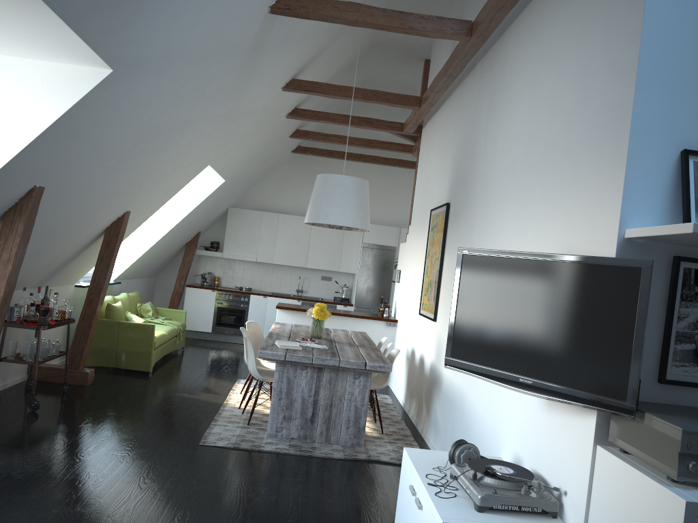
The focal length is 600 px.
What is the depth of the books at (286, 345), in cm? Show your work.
Edge pixels: (275, 344), (300, 346)
True span ≈ 23.2 cm
Apparent span = sqrt((300 - 275)^2 + (346 - 344)^2) = 25 px
Depth = focal length * true span / apparent span = 600 * 23.2 / 25 = 556.8 cm
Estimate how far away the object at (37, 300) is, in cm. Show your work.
Edge pixels: (39, 286), (39, 313)
True span ≈ 26.0 cm
Apparent span = 313 - 286 = 27 px
Depth = focal length * true span / apparent span = 600 * 26.0 / 27 = 577.8 cm
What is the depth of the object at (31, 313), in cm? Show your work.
Edge pixels: (34, 300), (27, 324)
True span ≈ 21.3 cm
Apparent span = sqrt((34 - 27)^2 + (324 - 300)^2) = 25 px
Depth = focal length * true span / apparent span = 600 * 21.3 / 25 = 511.2 cm
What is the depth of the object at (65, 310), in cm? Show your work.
Edge pixels: (65, 299), (64, 320)
True span ≈ 20.3 cm
Apparent span = sqrt((65 - 64)^2 + (320 - 299)^2) = 21 px
Depth = focal length * true span / apparent span = 600 * 20.3 / 21 = 580.0 cm
